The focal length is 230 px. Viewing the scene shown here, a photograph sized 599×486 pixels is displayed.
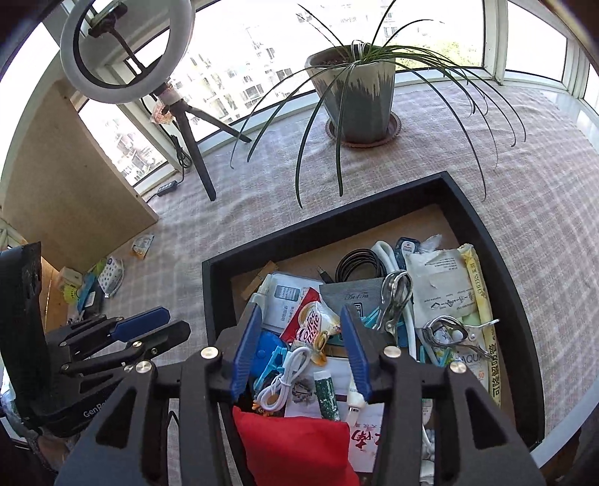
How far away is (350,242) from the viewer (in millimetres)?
306

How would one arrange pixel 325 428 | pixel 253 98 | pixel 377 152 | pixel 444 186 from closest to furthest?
1. pixel 325 428
2. pixel 444 186
3. pixel 377 152
4. pixel 253 98

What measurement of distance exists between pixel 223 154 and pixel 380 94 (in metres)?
0.38

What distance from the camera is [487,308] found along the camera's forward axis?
0.625 ft

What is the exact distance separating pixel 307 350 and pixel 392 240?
18.0 cm

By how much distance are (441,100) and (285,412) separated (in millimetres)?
674

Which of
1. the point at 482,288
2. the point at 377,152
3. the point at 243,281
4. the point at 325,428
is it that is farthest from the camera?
the point at 377,152

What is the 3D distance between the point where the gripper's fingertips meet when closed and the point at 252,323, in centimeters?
3.7

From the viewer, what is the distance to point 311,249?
313mm

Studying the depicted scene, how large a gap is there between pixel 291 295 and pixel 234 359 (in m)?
0.20

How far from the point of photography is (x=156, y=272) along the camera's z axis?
400mm

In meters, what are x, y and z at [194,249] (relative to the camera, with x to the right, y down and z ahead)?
(-0.194, 0.000, 0.390)

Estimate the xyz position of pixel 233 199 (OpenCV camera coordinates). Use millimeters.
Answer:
(-125, -94, 414)

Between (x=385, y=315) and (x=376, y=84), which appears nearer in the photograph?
(x=385, y=315)

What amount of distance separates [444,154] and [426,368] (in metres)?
0.39

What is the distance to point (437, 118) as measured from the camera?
0.37 meters

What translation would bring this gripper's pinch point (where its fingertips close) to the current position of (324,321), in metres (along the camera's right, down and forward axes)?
(0.022, 0.034, 0.087)

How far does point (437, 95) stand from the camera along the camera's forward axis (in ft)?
1.31

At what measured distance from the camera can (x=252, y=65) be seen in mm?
410

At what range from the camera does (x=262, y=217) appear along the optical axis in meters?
0.37

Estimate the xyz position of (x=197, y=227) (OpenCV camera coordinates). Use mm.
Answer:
(-200, -43, 413)

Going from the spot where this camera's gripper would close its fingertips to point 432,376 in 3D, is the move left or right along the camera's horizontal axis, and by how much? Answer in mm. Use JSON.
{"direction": "right", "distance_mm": 47}

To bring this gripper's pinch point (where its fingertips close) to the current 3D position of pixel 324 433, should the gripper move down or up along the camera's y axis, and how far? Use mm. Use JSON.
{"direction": "down", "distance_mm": 119}

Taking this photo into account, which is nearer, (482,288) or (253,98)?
(482,288)

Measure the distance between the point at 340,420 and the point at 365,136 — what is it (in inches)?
16.34

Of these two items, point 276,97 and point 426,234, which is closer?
point 426,234

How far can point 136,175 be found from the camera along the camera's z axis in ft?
1.73
